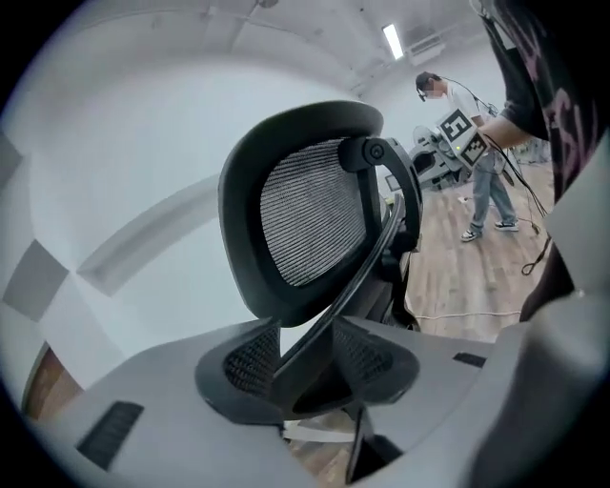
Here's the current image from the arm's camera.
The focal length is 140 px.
(1) What is the distance between the camera and the surface at (214, 245)?
A. 29.1 inches
B. 18.5 inches
Solution: A
(2) Which one's nearer, the surface at (221, 124) or the surface at (396, 191)?
A. the surface at (396, 191)
B. the surface at (221, 124)
Solution: B
(3) Find the distance between the surface at (432, 294) and the surface at (214, 245).
A. 62.3 inches
B. 14.1 inches
C. 29.7 inches
Solution: A
(4) need distance the surface at (396, 191) to the surface at (243, 129)
A. 227.9 inches
B. 111.3 inches
C. 54.3 inches
D. 466.9 inches
Solution: C
